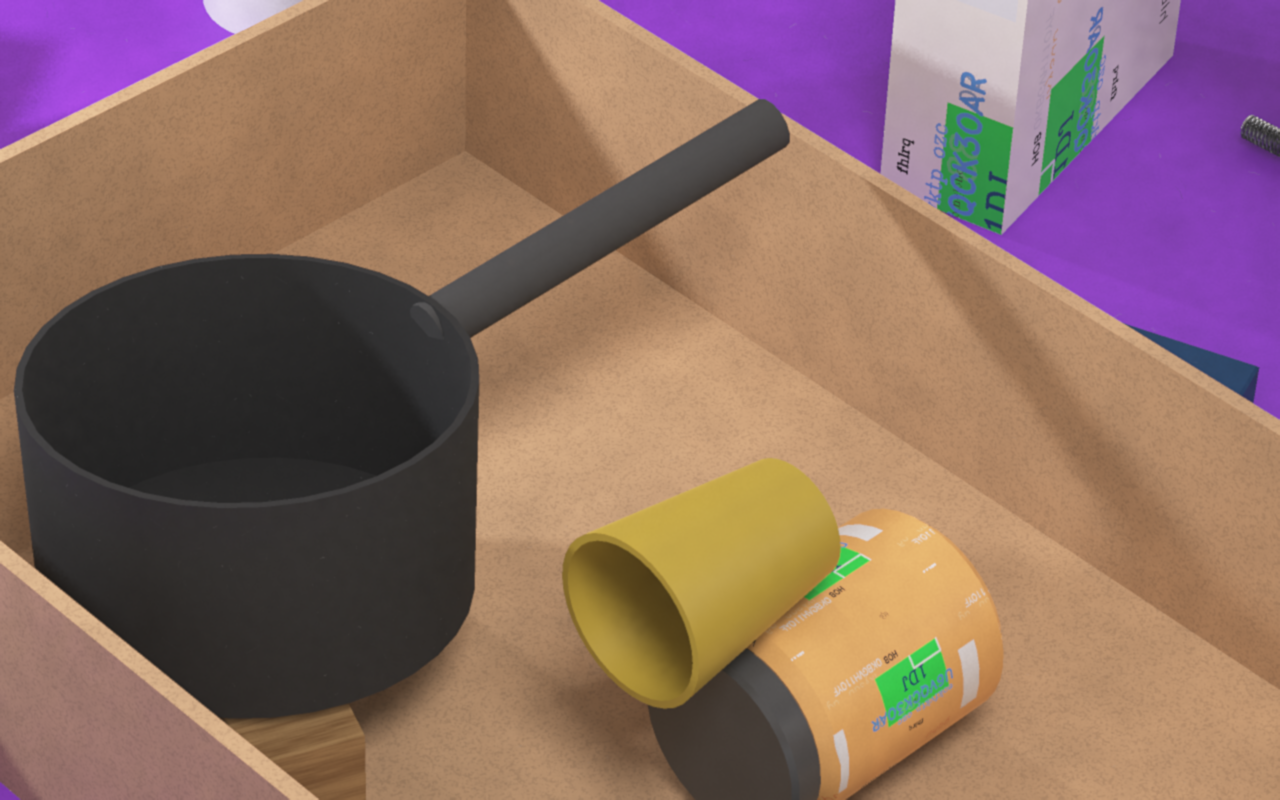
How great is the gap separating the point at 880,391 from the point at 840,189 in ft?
0.303

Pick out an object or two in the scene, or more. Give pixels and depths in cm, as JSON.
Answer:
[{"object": "jar", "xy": [844, 673], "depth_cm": 146.2}, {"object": "pot", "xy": [292, 423], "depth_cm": 159.3}]

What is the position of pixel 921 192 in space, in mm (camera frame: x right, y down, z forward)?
(125, -92, 1804)

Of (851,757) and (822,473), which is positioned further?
(822,473)

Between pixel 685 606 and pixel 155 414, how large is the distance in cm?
27.8

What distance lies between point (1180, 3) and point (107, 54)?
0.509m

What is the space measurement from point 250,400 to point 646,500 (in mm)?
170

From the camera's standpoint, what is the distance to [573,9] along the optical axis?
1715 mm

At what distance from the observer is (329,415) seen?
5.209 ft

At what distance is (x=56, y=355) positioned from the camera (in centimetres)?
152.0

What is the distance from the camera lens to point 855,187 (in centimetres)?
162.8

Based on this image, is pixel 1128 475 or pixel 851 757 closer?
pixel 851 757

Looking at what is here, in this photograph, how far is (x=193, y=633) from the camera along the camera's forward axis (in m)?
1.449

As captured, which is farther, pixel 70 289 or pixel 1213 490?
pixel 70 289

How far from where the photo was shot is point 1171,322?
174.9 centimetres

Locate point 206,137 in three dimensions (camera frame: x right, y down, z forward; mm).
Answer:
(-181, -109, 1692)

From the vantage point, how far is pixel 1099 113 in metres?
1.844

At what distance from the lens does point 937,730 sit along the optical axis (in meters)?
1.506
